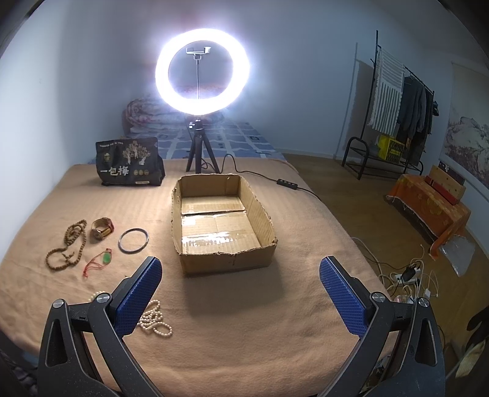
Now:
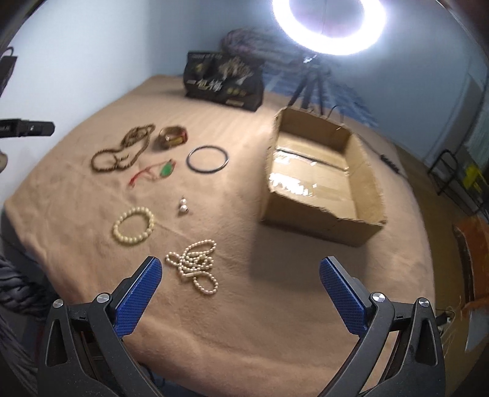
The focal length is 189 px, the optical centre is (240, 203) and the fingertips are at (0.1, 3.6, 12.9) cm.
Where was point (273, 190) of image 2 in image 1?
[181, 252]
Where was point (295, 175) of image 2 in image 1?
[202, 231]
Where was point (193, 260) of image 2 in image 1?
[148, 317]
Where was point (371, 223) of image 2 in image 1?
[262, 247]
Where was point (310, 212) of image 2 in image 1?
[212, 258]
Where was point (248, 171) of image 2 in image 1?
[165, 242]
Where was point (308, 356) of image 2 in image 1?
[261, 355]
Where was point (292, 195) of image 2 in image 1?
[197, 251]
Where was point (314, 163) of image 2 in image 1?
[215, 215]
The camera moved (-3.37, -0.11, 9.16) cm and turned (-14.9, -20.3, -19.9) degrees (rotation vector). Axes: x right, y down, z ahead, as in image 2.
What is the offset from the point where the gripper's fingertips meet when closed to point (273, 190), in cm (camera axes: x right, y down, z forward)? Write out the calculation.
Same point in image 1: (181, 252)
Lens distortion: too large to triangulate
Estimated depth ~ 19.2 cm
Right of the camera = (x - centre x) * depth / focal length = (273 - 240) * 19.2 / 189 = 3.4 cm
Down from the camera = (y - centre y) * depth / focal length = (190 - 203) * 19.2 / 189 = -1.3 cm
Offset = (right, down, depth) - fingertips = (3.4, -1.3, 19.2) - (0.1, 3.6, 12.9) = (3.3, -4.9, 6.3) cm
Would closing now pinch that exact spot? no
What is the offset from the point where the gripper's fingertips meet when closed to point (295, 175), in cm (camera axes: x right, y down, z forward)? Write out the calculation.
Same point in image 1: (202, 231)
Lens distortion: too large to triangulate
Estimated depth ~ 30.4 cm
Right of the camera ~ 9.3 cm
Down from the camera ~ -4.6 cm
Offset = (right, down, depth) - fingertips = (9.3, -4.6, 30.4) - (0.1, 3.6, 12.9) = (9.2, -8.2, 17.5) cm
Would closing now pinch that exact spot? no
